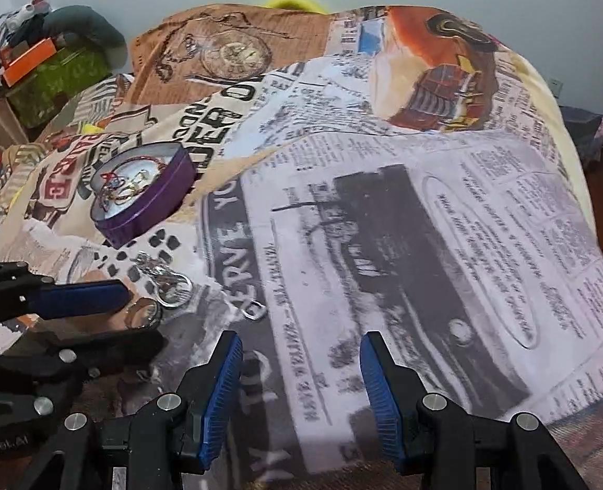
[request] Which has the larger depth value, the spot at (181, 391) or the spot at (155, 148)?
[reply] The spot at (155, 148)
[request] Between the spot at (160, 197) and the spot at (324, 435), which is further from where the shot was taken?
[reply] The spot at (160, 197)
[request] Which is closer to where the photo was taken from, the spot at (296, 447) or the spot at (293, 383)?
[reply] The spot at (296, 447)
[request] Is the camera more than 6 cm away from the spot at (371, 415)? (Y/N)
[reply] Y
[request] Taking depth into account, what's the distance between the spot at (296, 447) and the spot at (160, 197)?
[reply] ~20.5 cm
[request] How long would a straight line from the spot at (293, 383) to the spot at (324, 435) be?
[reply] ~2.6 cm
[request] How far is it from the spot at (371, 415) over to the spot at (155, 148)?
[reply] ~27.3 cm
